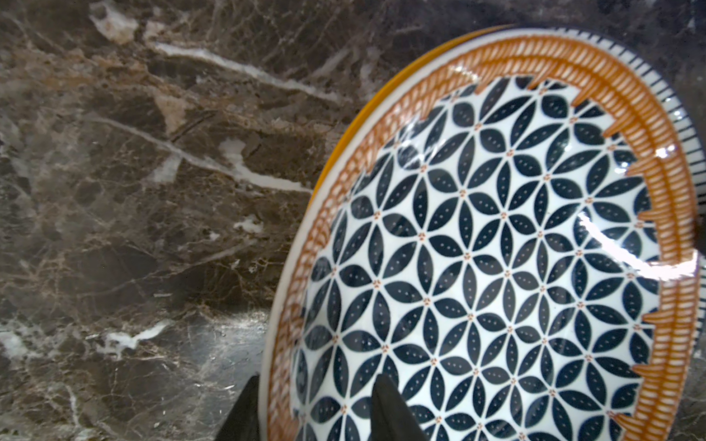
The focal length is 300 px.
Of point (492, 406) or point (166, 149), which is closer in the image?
point (166, 149)

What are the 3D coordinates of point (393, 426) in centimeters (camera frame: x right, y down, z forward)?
(0.9, 4.6, 7.4)

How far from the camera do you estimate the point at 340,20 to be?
140 millimetres

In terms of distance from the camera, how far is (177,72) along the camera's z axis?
0.12 m

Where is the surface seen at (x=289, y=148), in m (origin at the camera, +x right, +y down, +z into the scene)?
(-0.030, -0.031, 0.140)

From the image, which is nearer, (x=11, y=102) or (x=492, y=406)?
(x=11, y=102)

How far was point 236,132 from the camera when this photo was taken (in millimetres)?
131

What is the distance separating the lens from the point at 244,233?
0.452ft

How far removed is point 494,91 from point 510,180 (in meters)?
0.04

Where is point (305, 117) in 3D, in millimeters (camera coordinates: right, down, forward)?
(-23, -45, 140)

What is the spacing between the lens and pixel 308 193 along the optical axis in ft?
0.48

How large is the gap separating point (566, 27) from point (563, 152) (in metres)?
0.07

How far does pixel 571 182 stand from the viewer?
0.16 metres

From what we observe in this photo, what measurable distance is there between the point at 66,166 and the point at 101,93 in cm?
3.1

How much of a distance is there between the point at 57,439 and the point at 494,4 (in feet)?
0.94

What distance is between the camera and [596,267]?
0.17 meters

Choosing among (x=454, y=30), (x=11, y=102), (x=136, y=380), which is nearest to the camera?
(x=11, y=102)

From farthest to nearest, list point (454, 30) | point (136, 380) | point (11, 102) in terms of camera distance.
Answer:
1. point (454, 30)
2. point (136, 380)
3. point (11, 102)

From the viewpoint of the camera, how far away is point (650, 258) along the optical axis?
0.17m

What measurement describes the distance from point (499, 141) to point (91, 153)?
6.88 inches

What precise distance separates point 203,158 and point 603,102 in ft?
0.57

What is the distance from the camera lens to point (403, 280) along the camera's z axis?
14.0 cm

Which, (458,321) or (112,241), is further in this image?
(458,321)
